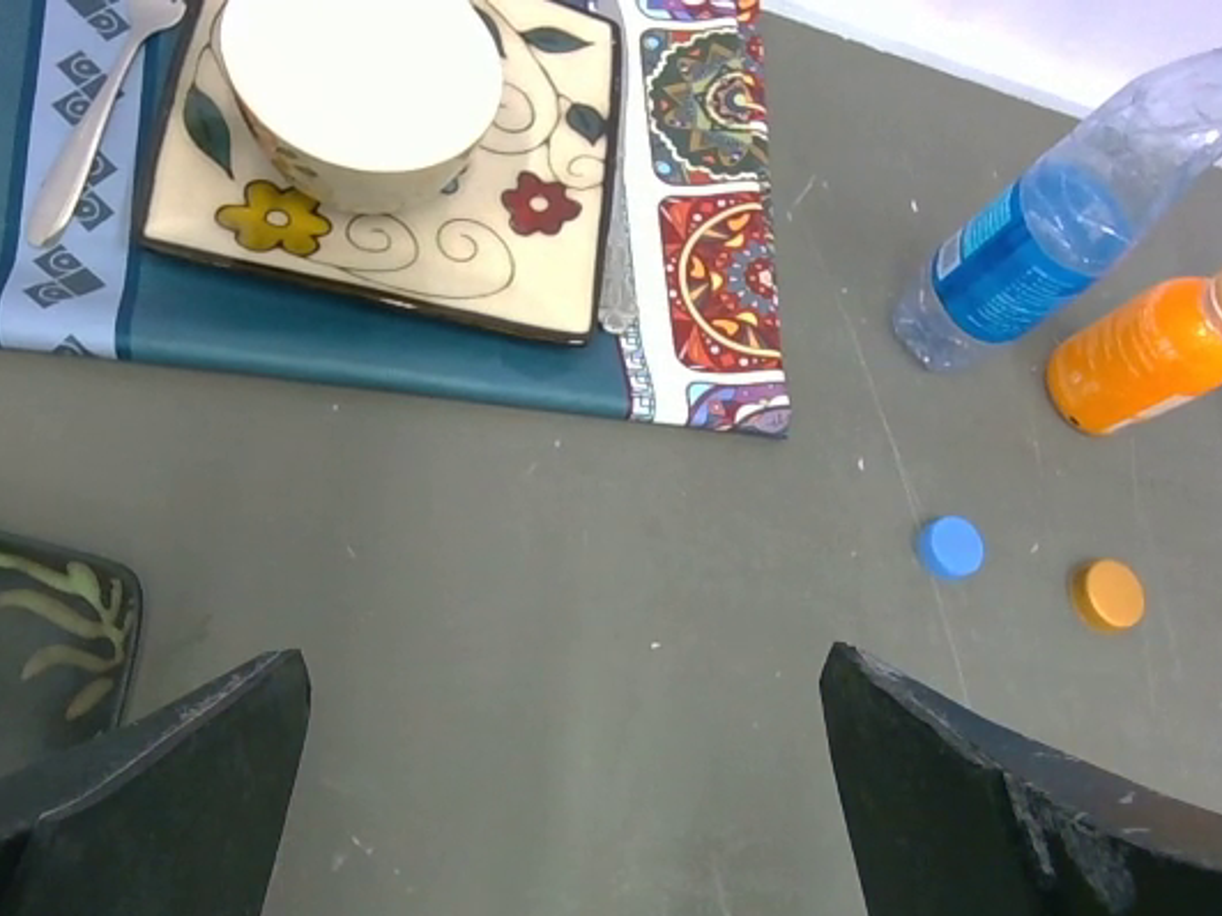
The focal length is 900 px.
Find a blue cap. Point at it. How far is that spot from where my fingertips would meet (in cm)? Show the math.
Where the fingertips would meet: pixel (560, 670), depth ≈ 14.9 cm
Blue cap: pixel (949, 546), depth ≈ 47.0 cm
Forward = object depth − fingertip depth = 47.0 − 14.9 = 32.1 cm
Right of the fingertips ≈ 20.6 cm
Down from the fingertips ≈ -2.3 cm
Straight-line distance = √(forward² + right² + down²) = √(32.1² + 20.6² + (-2.3)²) = 38.2 cm
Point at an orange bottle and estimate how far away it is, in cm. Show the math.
Location: (1170, 346)
Opposite edges: (1147, 293), (1198, 394)
Size in pixels = √((1198 − 1147)² + (394 − 293)²) = 113 px
Actual size ≈ 6.0 cm
Depth = focal length × actual size / size in pixels = 900 × 6.0 / 113 = 47.8 cm
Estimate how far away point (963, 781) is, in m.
0.096
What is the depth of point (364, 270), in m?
0.412
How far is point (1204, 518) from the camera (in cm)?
53.8
